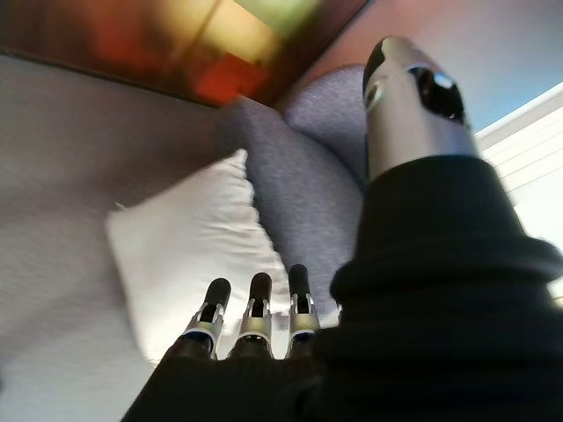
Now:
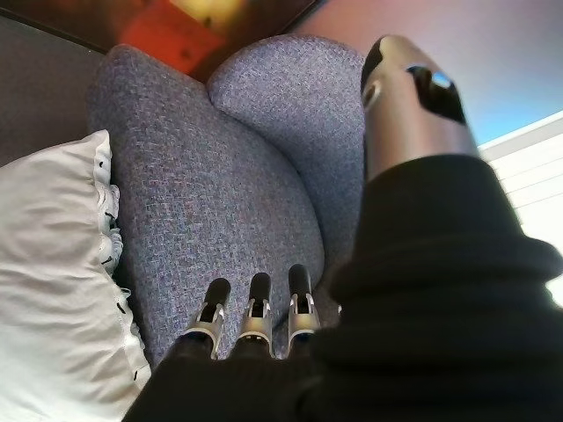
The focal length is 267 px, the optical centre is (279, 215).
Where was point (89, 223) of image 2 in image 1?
[247, 203]
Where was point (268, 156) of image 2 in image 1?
[326, 155]
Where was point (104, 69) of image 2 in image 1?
[227, 112]
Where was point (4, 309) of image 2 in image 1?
[222, 249]
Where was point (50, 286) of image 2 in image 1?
[241, 235]
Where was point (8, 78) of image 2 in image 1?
[141, 127]
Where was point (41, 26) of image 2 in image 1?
[149, 88]
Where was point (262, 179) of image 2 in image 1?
[327, 172]
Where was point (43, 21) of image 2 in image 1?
[149, 84]
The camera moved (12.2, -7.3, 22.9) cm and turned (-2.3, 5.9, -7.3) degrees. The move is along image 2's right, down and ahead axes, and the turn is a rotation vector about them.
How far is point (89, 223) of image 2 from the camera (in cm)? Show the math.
Match in image 1: (247, 203)
Lens distortion: small
Corrected for the turn = (247, 203) rotated by (2.3, -5.9, 7.3) degrees = (221, 186)
Shift in x = 221 − 89 = 132 px
Pixels from centre = 221 − 279 = -58 px
Depth = (focal length × move right − pixels from centre × move ahead) / shift = (267 × 12.2 − (-58) × 22.9) / 132 = (3257.4 − (-1328.2)) / 132 = 4585.6 / 132 = 34.7 cm
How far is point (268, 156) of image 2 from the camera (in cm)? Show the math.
Match in image 1: (326, 155)
Lens distortion: small
Corrected for the turn = (326, 155) rotated by (2.3, -5.9, 7.3) degrees = (306, 149)
Shift in x = 306 − 268 = 38 px
Pixels from centre = 306 − 279 = 27 px
Depth = (focal length × move right − pixels from centre × move ahead) / shift = (267 × 12.2 − 27 × 22.9) / 38 = (3257.4 − 618.3) / 38 = 2639.1 / 38 = 69.5 cm
